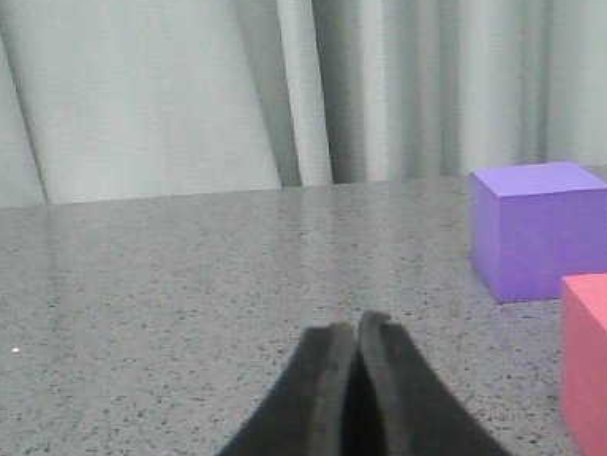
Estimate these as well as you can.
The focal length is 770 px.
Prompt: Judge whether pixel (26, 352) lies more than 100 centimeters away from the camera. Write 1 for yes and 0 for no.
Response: 0

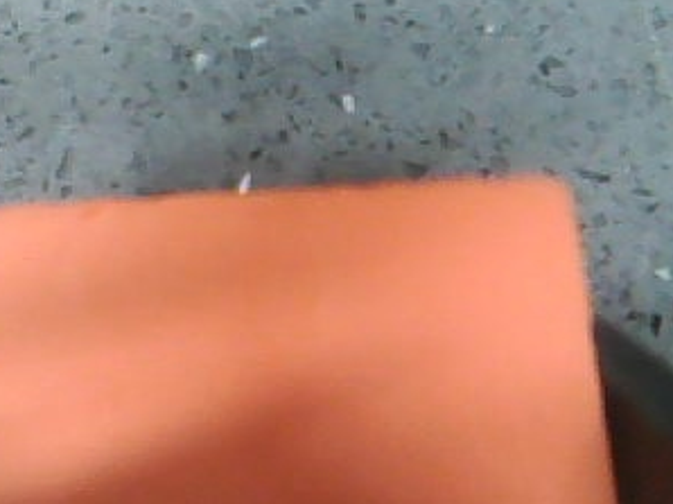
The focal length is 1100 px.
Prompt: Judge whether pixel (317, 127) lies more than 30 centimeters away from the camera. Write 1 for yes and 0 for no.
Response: 0

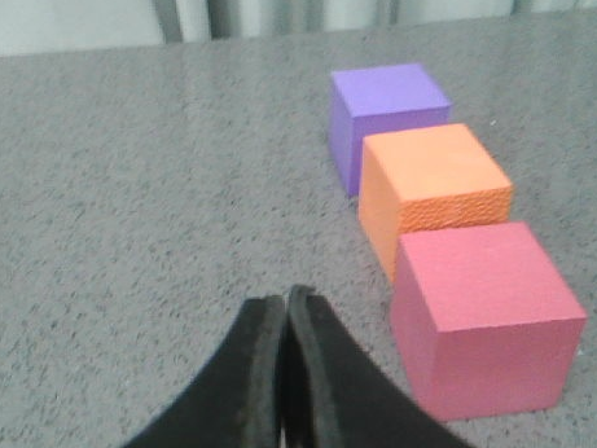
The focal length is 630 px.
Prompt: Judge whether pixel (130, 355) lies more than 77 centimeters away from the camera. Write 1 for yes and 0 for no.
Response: 0

